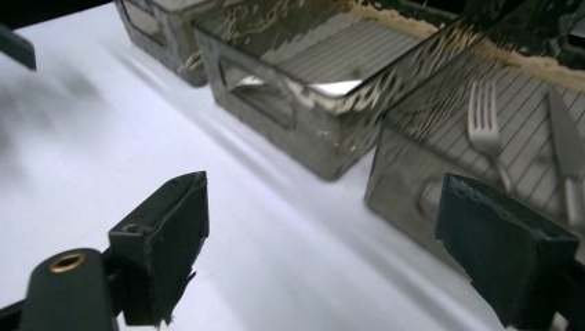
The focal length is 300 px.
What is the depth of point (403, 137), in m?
0.146
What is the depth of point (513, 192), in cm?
20.7
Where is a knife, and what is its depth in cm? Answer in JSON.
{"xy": [569, 149], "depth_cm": 23.2}
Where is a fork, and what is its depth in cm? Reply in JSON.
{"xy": [482, 126], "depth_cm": 24.9}
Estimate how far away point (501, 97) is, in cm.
27.7
